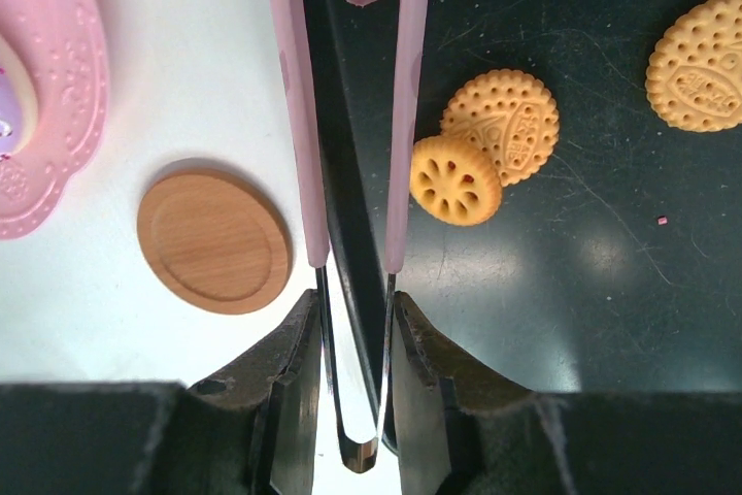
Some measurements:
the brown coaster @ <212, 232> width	88 millimeters.
